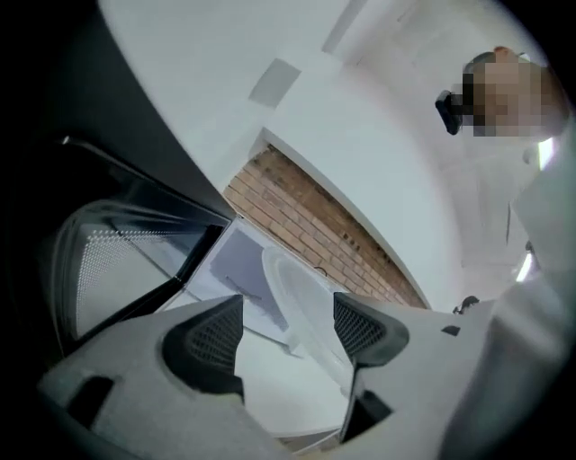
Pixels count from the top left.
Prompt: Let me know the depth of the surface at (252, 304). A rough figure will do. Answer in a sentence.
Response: The distance between the lens and the surface at (252, 304) is 41 centimetres.

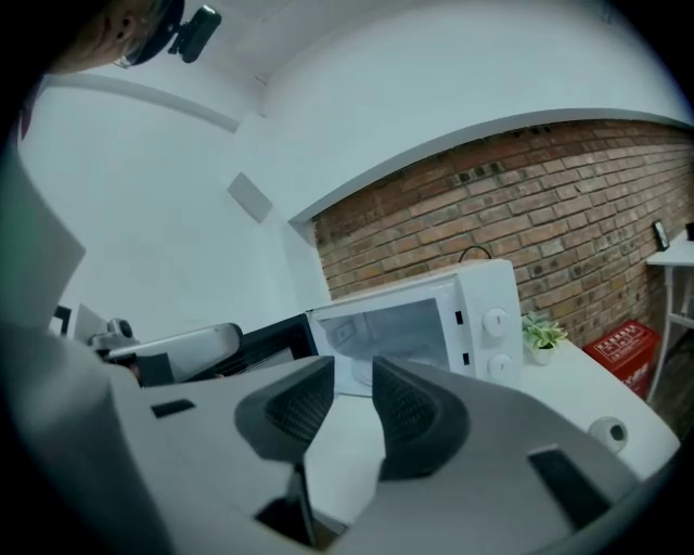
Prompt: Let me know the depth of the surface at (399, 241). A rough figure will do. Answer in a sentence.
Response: The distance between the lens and the surface at (399, 241) is 63 centimetres.

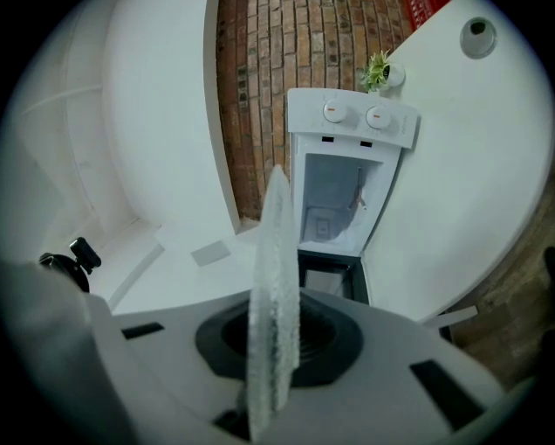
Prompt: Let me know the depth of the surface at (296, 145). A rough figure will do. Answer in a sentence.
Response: The distance between the lens and the surface at (296, 145) is 25 centimetres.

